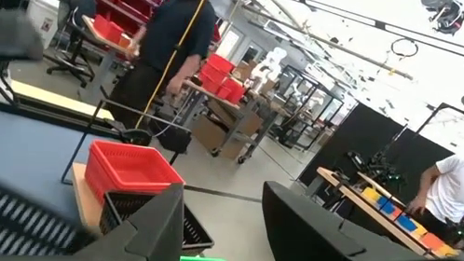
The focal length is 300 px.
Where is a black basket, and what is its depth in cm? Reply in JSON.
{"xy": [124, 203], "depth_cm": 43.7}
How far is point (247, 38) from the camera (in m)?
5.014
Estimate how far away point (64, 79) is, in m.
3.178
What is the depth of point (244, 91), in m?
3.382
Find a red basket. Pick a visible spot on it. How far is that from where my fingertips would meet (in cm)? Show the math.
Where the fingertips would meet: at (222, 193), depth ≈ 10.9 cm
Red basket: at (127, 167), depth ≈ 55.2 cm
Forward = object depth - fingertip depth = 55.2 - 10.9 = 44.3 cm
Right of the fingertips ≈ -13.2 cm
Down from the fingertips ≈ 2.8 cm
Straight-line distance = √(forward² + right² + down²) = √(44.3² + (-13.2)² + 2.8²) = 46.3 cm
